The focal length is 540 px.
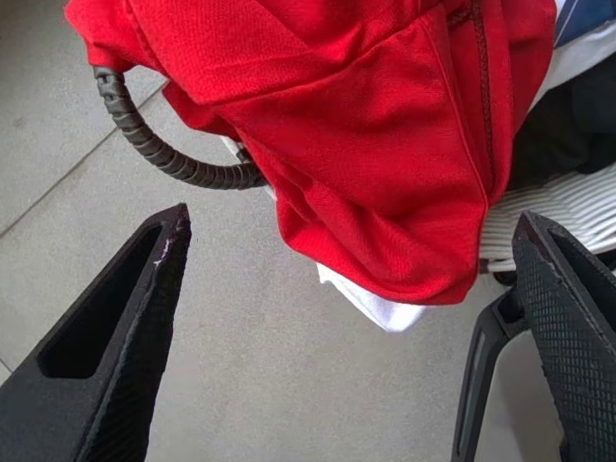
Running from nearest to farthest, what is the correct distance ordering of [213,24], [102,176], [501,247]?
[213,24] < [501,247] < [102,176]

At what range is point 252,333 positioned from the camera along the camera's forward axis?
69.8cm

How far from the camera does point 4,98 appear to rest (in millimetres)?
653

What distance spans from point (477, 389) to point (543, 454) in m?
0.073

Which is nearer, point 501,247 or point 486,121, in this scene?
point 486,121

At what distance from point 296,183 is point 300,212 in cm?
2.1

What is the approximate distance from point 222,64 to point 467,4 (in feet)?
0.365

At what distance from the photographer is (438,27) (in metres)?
0.219

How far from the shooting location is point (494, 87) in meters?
0.244

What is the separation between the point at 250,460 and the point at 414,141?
62.6cm

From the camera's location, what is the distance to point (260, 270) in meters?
0.685

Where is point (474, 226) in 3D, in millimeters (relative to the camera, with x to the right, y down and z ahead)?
(76, -2, 246)

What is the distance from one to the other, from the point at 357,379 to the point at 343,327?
0.074 meters

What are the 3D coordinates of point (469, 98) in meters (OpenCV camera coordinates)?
(0.073, -0.060, 0.246)

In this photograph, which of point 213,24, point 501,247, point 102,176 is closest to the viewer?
point 213,24

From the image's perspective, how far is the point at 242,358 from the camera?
0.705 metres

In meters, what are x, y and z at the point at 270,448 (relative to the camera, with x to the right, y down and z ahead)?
(-0.052, 0.298, 0.728)

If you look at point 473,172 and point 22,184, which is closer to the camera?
point 473,172

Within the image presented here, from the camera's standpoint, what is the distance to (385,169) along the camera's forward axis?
0.770 ft

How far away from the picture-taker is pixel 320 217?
0.258 meters

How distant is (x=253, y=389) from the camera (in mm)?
713

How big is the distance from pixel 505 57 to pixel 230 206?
0.468 meters

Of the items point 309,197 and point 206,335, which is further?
point 206,335
